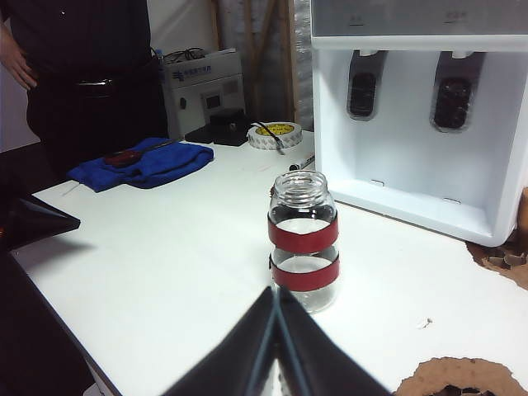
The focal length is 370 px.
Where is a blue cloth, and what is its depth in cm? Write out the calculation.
Position in the image: (141, 162)
Endpoints: (85, 185), (201, 146)
Apparent size = √((201 − 85)² + (185 − 146)²) = 122 px
Actual size ≈ 22.0 cm
Depth = focal length × actual size / apparent size = 370 × 22.0 / 122 = 66.7 cm
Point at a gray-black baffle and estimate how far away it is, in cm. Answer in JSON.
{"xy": [363, 82], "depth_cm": 44.2}
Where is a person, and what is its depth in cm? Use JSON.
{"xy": [83, 67], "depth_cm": 84.3}
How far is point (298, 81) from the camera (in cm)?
235.7
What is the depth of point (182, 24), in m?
2.291
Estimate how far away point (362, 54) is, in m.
0.424
